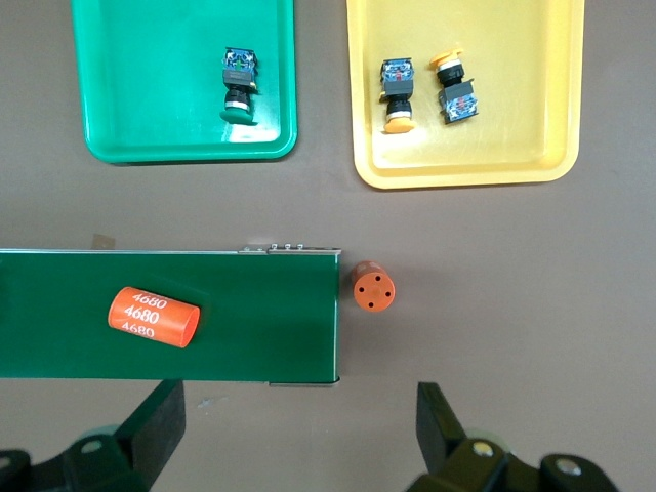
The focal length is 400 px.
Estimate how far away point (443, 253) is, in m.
0.508
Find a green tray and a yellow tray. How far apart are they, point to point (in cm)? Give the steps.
Green tray: pixel (154, 89), depth ≈ 48.2 cm
Yellow tray: pixel (523, 45), depth ≈ 47.3 cm
Difference across the image ≈ 45.1 cm
Depth difference = 48.2 - 47.3 = 0.9 cm
Distance = √(difference across the image² + depth difference²) = √(45.1² + 0.9²) = 45.1 cm
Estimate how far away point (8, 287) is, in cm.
44.5
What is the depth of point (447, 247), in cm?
50.7
